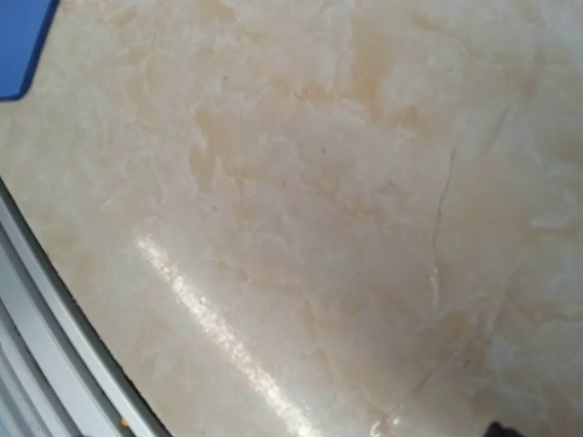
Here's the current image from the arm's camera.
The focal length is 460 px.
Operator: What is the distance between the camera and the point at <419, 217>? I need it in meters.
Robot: 0.216 meters
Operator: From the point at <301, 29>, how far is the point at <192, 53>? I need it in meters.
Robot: 0.069 meters
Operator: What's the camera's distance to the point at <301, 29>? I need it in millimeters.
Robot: 255 millimeters
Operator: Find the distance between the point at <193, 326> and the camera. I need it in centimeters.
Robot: 23.5 centimeters
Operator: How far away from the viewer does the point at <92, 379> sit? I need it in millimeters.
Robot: 245 millimeters
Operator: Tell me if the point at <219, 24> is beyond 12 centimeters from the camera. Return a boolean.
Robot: true
